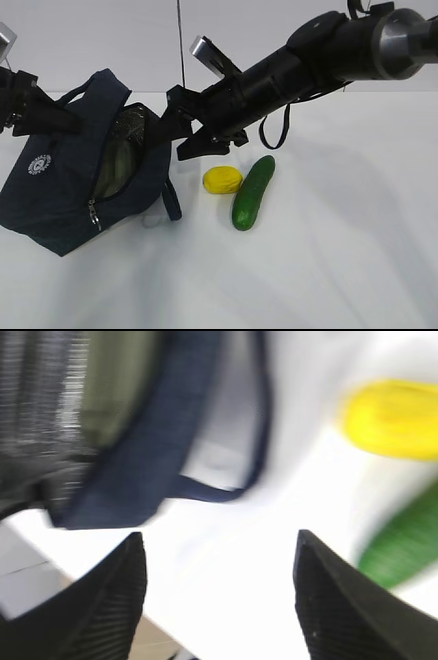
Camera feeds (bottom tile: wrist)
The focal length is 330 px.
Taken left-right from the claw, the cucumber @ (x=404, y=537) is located 12 centimeters to the right.
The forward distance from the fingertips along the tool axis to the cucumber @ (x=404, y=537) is 8 centimeters.
